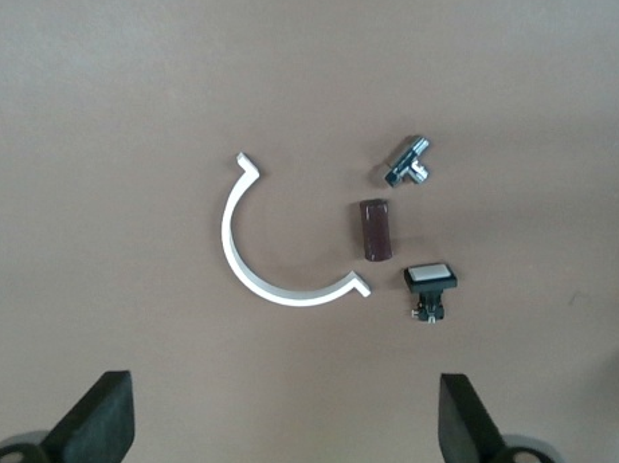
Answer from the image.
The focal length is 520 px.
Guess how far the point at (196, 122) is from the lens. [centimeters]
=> 52.0
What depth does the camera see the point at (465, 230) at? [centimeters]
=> 56.8
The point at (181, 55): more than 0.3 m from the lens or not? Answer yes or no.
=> Yes.
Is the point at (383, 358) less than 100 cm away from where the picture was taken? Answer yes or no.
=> Yes.
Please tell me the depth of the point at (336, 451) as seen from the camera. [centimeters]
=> 63.7
